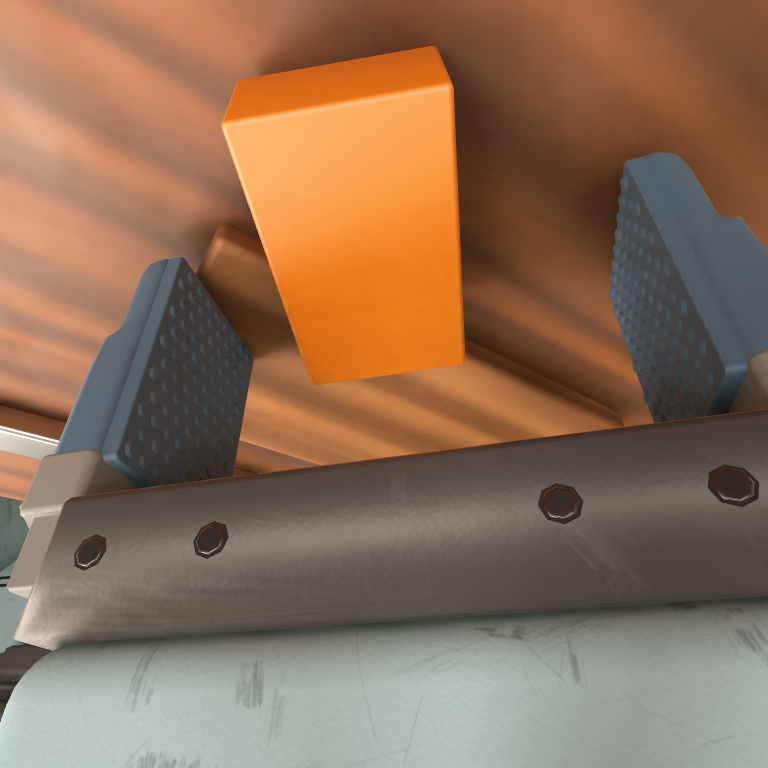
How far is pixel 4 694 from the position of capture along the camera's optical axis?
666 millimetres

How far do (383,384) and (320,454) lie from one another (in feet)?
0.157

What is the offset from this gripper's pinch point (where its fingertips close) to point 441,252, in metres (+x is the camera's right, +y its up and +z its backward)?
(0.006, -0.001, 0.027)

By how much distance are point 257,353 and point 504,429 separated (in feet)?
0.273

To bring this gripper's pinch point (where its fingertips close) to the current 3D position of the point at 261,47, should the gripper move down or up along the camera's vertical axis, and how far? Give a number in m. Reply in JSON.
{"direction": "up", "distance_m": 0.034}

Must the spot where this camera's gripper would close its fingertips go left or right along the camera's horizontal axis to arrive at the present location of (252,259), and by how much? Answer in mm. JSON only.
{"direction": "left", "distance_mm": 35}

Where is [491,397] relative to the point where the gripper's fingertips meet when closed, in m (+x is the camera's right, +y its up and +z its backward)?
(0.028, -0.029, -0.037)

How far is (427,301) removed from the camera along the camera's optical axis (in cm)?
11.0

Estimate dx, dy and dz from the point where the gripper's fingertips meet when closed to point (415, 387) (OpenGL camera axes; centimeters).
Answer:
(0.4, -2.6, -3.3)

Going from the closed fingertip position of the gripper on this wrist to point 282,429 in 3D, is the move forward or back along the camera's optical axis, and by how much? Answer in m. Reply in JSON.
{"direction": "forward", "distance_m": 0.053}

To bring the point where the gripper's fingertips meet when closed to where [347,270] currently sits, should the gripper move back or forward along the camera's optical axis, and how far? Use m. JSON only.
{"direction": "back", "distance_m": 0.025}

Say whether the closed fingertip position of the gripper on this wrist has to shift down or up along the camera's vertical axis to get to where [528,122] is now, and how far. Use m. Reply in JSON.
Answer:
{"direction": "up", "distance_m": 0.025}

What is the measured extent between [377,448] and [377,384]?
37 millimetres

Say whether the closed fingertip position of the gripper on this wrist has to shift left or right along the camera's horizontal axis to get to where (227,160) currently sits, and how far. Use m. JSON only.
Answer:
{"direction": "left", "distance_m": 0.037}

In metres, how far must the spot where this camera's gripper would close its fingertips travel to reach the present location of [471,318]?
0.029

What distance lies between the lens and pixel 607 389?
0.572 feet

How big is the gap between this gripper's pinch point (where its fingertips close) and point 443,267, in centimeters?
2.5

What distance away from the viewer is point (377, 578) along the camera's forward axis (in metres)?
0.061

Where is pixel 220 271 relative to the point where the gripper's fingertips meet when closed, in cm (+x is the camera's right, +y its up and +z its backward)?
(-4.3, 0.1, 0.2)

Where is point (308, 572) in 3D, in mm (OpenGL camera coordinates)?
(-9, -22, -64)
